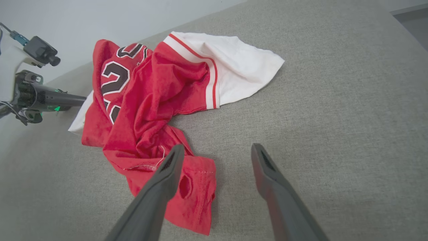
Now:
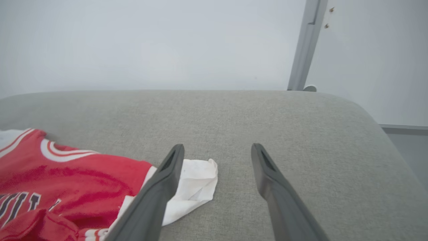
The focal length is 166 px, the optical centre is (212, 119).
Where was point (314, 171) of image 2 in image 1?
[298, 44]
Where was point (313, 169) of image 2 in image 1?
[297, 43]
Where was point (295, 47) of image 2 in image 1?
out of view
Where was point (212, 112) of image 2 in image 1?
[200, 30]
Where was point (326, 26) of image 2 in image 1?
out of view
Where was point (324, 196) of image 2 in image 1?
[307, 59]
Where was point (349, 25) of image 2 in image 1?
out of view
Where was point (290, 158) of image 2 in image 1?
[276, 41]
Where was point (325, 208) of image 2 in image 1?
[309, 67]
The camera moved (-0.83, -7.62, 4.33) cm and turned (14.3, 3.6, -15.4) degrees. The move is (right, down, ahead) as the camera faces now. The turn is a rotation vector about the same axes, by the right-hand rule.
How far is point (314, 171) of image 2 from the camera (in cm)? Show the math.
In image 1: (298, 44)
Lens distortion: small
With the camera's turn undone = (298, 44) rotated by (-14.3, -3.6, 15.4) degrees = (291, 112)
Parallax in y = 112 - 171 = -59 px
Pixels from centre = 112 - 119 = -7 px
Depth = (focal length * move down - pixels from centre * move ahead) / parallax = (166 * (-7.62) - (-7) * 4.33) / (-59) = (-1264.92 - (-30.31)) / (-59) = -1234.61 / (-59) = 20.9 cm
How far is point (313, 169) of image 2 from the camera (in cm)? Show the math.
In image 1: (297, 43)
Lens distortion: small
With the camera's turn undone = (297, 43) rotated by (-14.3, -3.6, 15.4) degrees = (290, 111)
Parallax in y = 111 - 169 = -58 px
Pixels from centre = 111 - 119 = -8 px
Depth = (focal length * move down - pixels from centre * move ahead) / parallax = (166 * (-7.62) - (-8) * 4.33) / (-58) = (-1264.92 - (-34.64)) / (-58) = -1230.28 / (-58) = 21.2 cm
